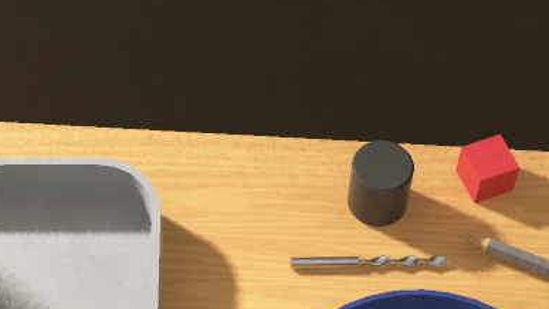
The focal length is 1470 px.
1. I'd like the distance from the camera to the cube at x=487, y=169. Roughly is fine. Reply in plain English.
The cube at x=487, y=169 has a depth from the camera of 81 cm.
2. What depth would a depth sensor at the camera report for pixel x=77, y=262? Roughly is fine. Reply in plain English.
Pixel x=77, y=262 sits 79 cm from the camera.
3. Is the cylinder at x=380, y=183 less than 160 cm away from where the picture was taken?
yes
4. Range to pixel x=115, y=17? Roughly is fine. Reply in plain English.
Looking through the camera, pixel x=115, y=17 is about 126 cm away.
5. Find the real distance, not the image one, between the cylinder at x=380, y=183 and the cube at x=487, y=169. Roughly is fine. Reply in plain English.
The cube at x=487, y=169 lies at a distance from the cylinder at x=380, y=183 of about 6 cm.
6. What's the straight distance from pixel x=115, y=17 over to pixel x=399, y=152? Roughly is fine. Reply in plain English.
The Euclidean distance from pixel x=115, y=17 to pixel x=399, y=152 measures 52 cm.
